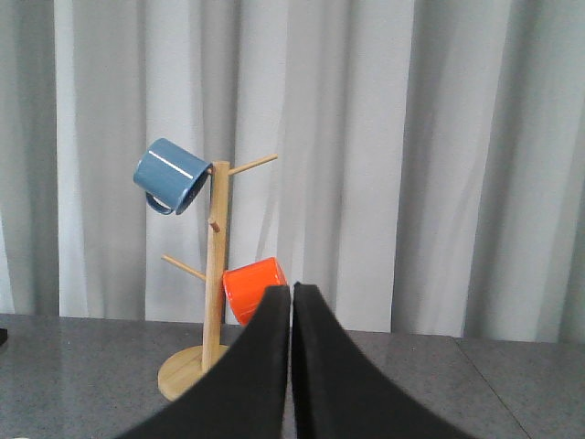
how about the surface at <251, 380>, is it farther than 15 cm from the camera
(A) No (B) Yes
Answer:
(A) No
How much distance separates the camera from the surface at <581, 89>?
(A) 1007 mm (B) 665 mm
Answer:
(B) 665 mm
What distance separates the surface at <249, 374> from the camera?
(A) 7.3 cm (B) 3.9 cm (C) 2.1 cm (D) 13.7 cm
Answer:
(A) 7.3 cm
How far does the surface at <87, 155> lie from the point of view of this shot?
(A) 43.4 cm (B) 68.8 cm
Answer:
(B) 68.8 cm
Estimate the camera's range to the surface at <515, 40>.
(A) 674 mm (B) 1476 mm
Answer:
(A) 674 mm
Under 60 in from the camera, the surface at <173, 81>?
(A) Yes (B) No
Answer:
(A) Yes
